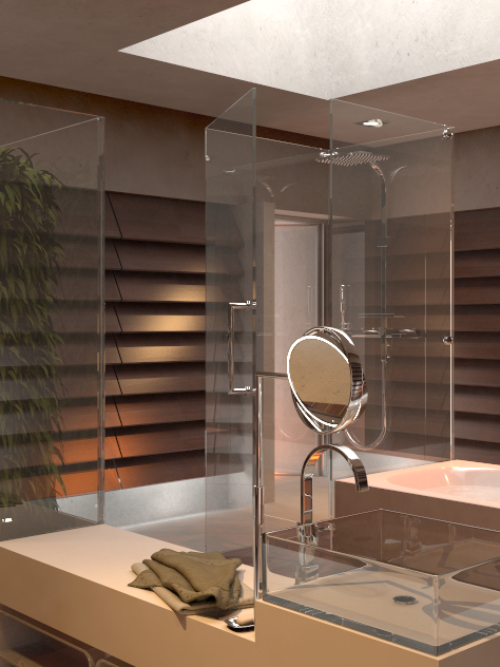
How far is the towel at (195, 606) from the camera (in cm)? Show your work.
Edges: (131, 570), (254, 598)
Real size ≈ 28.3 cm
Size in the image = √((254 - 131)² + (598 - 570)²) = 126 px
Focal length ≈ 940 px
Distance = focal length · real size / size in the image = 940 · 28.3 / 126 = 211.1 cm
